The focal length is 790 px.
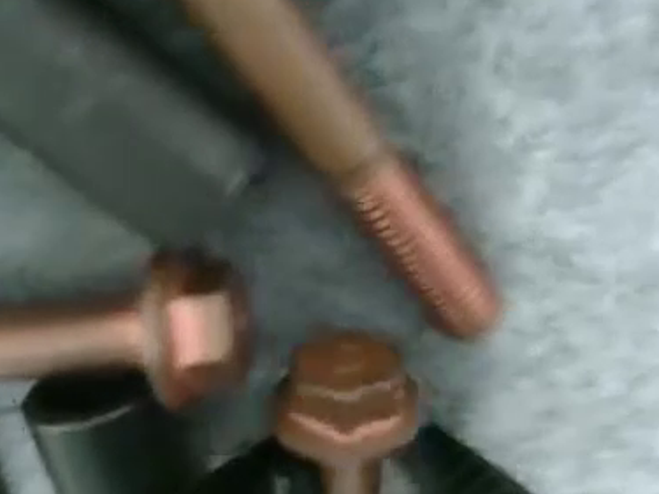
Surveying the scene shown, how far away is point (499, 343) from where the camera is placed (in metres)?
0.113

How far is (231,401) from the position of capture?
0.116 meters

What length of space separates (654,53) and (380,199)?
3.7 cm

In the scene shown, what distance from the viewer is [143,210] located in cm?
8.6

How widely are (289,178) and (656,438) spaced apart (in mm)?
70

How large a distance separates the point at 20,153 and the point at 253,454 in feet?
0.165

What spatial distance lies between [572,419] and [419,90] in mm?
56

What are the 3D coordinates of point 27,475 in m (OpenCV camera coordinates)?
(-0.046, 0.035, 0.122)

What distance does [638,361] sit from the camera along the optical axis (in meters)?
0.114

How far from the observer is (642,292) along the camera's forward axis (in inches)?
4.31

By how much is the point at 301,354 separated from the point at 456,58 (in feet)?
0.133

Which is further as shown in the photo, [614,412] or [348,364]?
[614,412]

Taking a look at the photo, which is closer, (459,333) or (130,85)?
(130,85)

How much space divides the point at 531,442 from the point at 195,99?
0.073 m

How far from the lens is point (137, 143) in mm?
84

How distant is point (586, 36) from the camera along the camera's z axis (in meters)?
0.095

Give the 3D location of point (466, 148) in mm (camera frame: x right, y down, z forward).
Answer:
(17, -12, 101)

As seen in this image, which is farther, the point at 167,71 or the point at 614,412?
the point at 614,412

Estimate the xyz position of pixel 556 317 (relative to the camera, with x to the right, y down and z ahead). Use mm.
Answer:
(32, 10, 111)

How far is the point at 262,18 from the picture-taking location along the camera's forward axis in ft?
0.274

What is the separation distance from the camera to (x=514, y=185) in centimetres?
10.3
